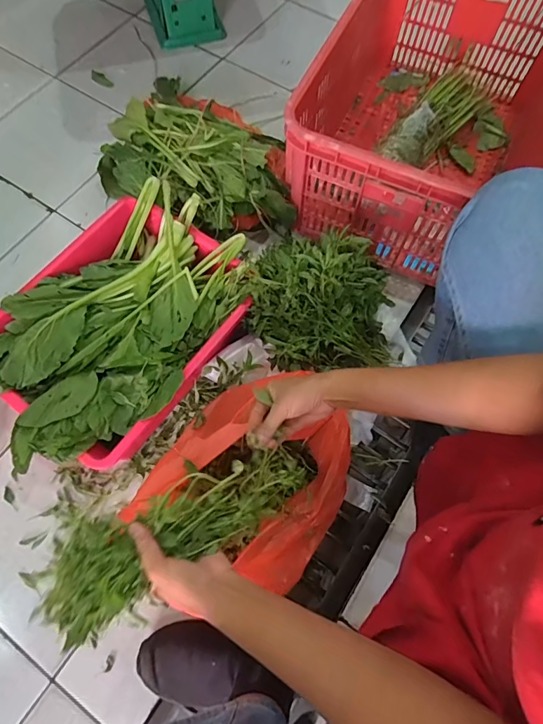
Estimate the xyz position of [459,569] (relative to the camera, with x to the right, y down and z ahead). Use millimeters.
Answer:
(181, 200, 406)

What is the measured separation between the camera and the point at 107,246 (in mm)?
759

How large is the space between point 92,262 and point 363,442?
577mm

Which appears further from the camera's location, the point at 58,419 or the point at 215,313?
the point at 215,313

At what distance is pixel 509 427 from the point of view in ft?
1.31

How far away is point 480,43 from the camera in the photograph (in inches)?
38.08

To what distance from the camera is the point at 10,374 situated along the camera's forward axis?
2.057 ft

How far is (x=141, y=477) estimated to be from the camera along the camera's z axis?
0.70m

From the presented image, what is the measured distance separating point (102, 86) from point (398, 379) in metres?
1.10

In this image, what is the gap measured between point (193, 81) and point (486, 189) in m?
0.97

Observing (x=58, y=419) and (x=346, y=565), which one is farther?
(x=346, y=565)

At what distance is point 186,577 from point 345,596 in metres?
0.35

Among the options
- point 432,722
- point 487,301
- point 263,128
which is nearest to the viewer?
point 432,722

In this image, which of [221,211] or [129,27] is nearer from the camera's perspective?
[221,211]

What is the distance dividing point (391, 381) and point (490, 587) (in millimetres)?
205

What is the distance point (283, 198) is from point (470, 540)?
669 millimetres

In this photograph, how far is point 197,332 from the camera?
0.70m

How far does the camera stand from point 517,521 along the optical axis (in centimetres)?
38.2

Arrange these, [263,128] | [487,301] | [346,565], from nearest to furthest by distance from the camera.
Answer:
[487,301]
[346,565]
[263,128]

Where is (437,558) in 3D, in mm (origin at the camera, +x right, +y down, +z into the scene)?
(161, 191, 410)

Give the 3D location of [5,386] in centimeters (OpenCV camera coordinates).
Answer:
(-39.2, 3.7, 62.1)

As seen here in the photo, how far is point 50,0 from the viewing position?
1.28 metres

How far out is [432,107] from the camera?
89.9 centimetres
